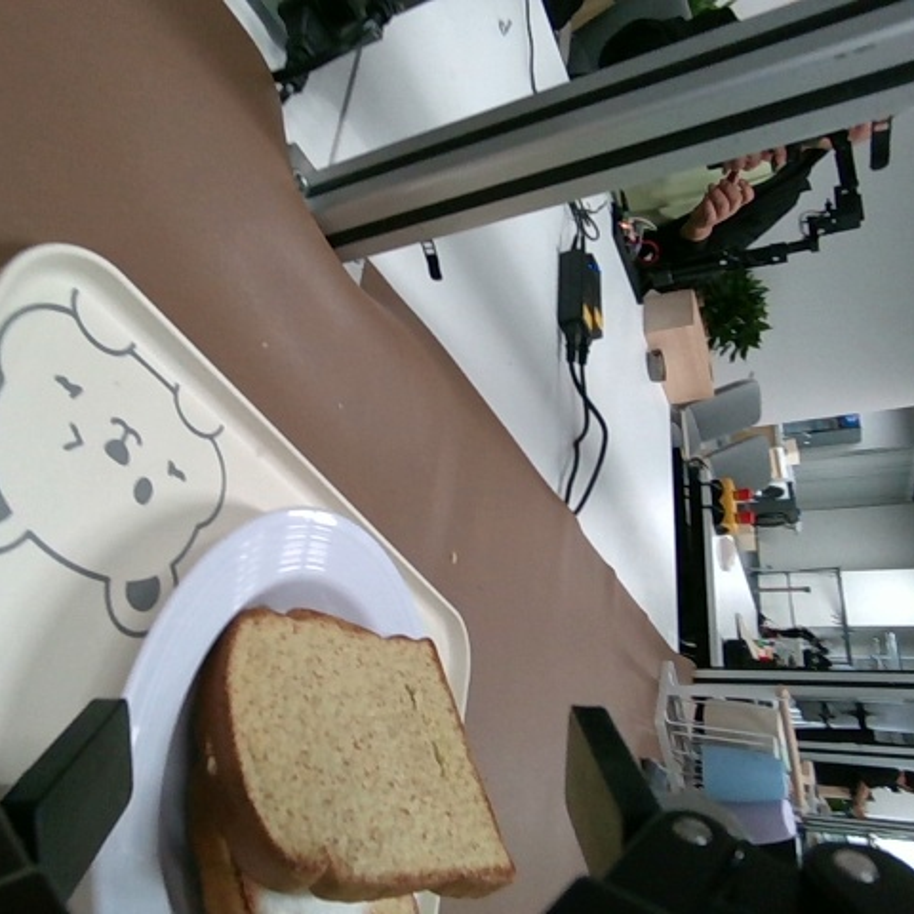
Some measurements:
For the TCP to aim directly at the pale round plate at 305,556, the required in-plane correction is 3 cm left and 1 cm up.
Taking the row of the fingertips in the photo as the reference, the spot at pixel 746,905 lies below it.
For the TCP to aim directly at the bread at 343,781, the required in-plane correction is 1 cm left and 6 cm down.
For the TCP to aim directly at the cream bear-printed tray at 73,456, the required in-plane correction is 10 cm left and 6 cm up.
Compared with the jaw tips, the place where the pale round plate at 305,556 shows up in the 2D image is higher.
